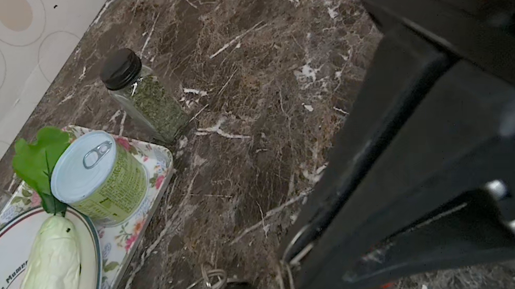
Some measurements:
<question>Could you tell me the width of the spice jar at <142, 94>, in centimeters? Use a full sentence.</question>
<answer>From the image, the width of the spice jar at <142, 94> is estimated at 4.7 centimeters.</answer>
